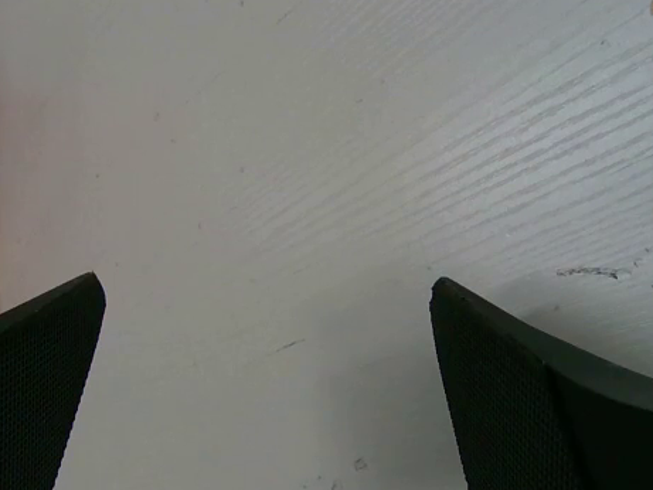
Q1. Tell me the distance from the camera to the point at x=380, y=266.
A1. Around 0.196 m.

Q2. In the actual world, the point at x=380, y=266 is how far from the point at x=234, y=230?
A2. Around 0.077 m.

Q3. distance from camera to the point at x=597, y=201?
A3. Around 0.155 m.

